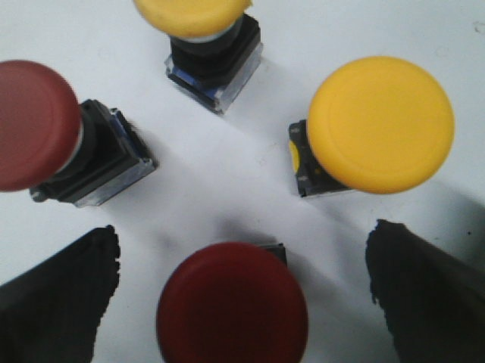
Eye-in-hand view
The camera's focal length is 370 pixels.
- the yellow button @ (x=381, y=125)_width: 1.5in
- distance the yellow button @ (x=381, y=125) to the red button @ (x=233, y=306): 2.4in
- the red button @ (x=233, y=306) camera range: 3.7in
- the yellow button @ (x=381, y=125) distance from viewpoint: 3.9in
